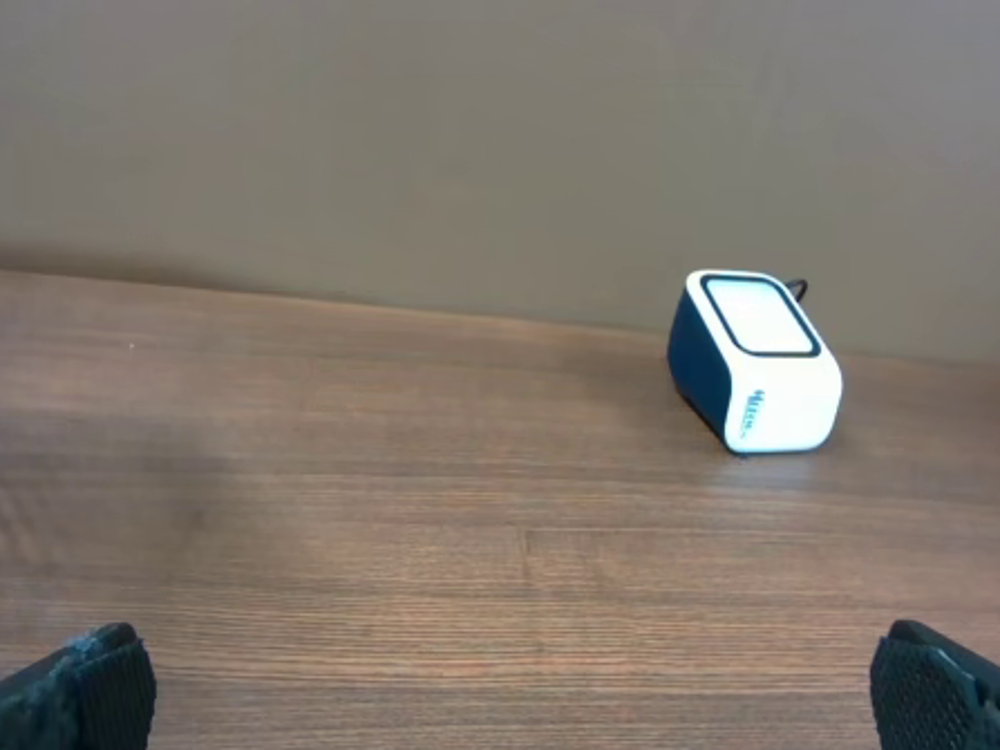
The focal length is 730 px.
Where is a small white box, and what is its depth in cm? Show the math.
Pixel: (759, 361)
Edges: (692, 277), (806, 448)
Span in the image = sqrt((806 - 692)**2 + (448 - 277)**2) = 206 px
Actual span ~ 14.4 cm
Distance = focal length * actual span / span in the image = 730 * 14.4 / 206 = 51.0 cm
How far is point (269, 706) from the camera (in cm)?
27.5
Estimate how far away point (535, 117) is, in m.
0.556
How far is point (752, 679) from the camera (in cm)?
32.3
